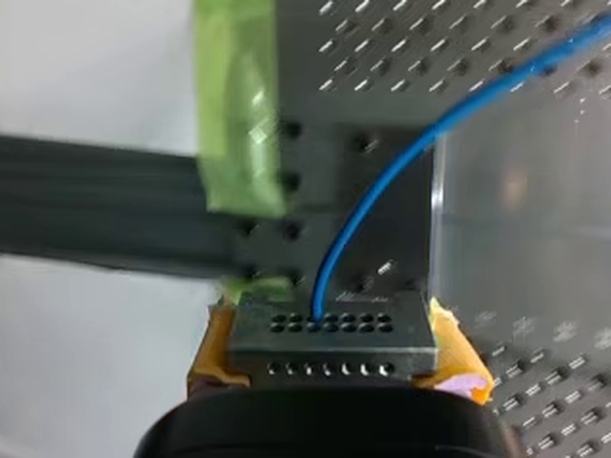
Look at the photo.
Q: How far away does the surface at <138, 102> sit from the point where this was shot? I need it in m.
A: Around 0.361 m.
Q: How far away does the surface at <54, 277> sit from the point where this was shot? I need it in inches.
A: Around 16.6 in.
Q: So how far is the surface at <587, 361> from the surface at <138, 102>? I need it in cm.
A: Around 29.7 cm.
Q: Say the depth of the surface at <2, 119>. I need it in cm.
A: Around 40.5 cm.
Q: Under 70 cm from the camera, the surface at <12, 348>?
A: Yep.
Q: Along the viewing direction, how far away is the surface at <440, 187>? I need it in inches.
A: Around 11.9 in.
